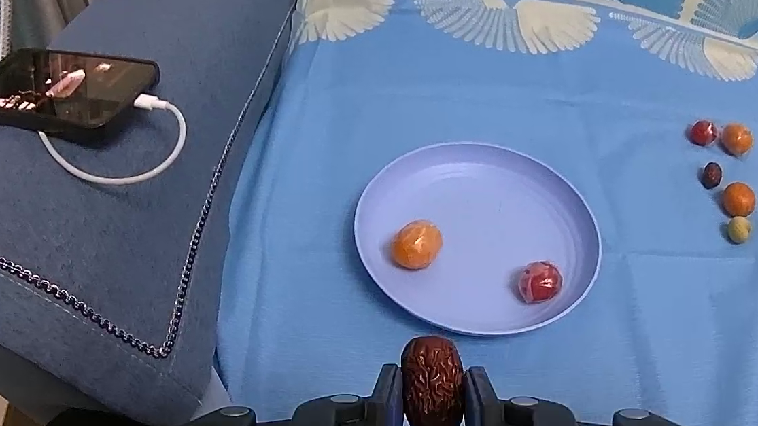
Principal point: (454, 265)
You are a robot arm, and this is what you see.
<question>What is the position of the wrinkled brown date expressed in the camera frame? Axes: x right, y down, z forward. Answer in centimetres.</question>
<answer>(-0.1, 3.8, 13.0)</answer>
